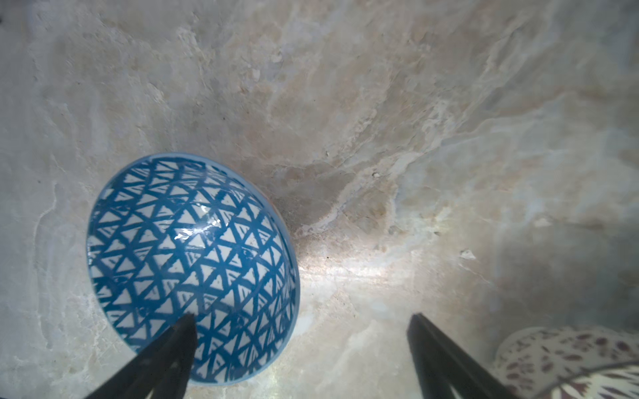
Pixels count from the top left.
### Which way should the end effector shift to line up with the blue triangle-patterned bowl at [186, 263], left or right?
left

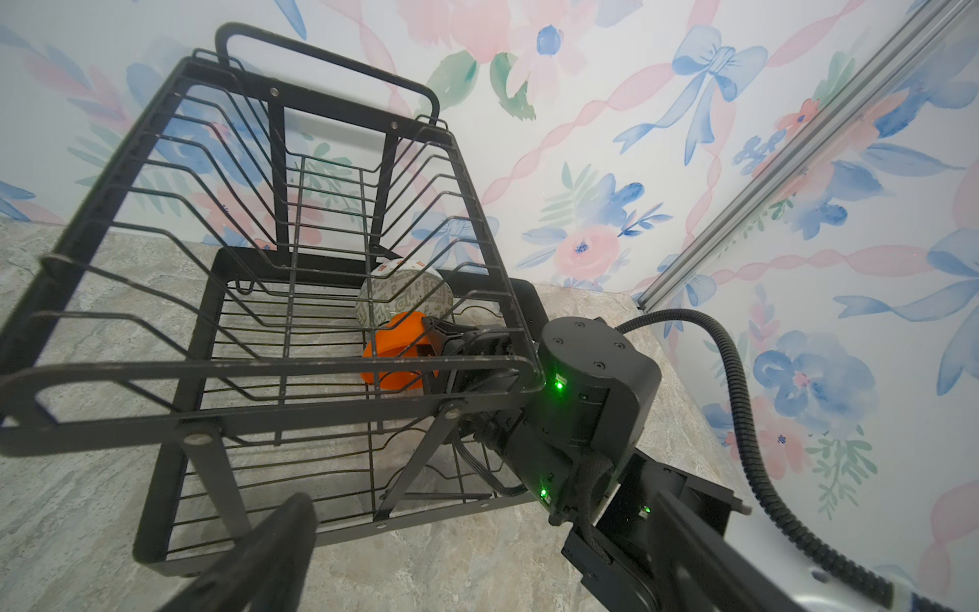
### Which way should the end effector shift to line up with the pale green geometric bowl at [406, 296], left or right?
left

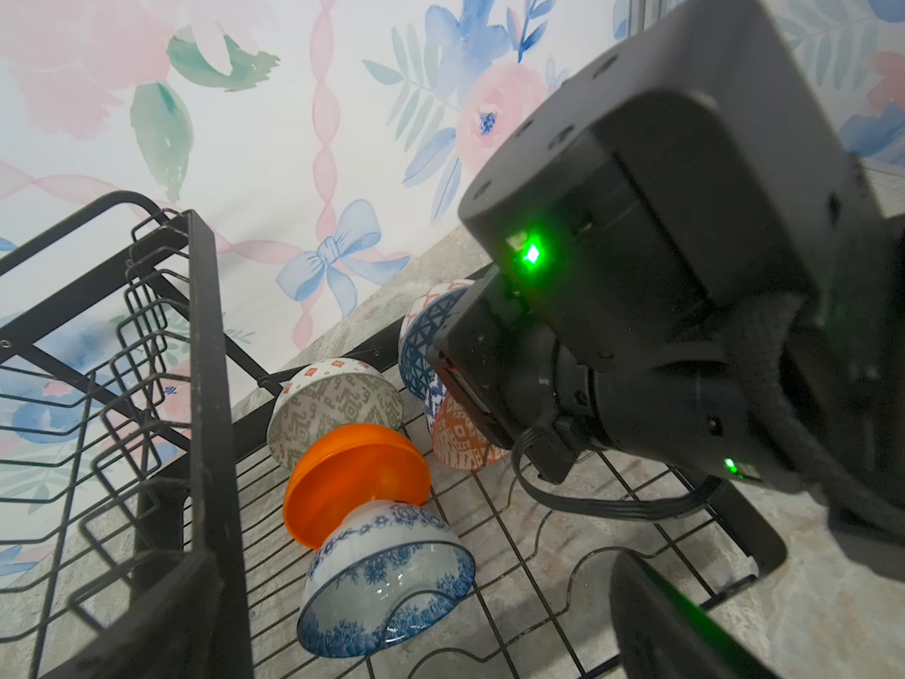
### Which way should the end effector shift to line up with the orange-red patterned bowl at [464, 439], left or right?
right

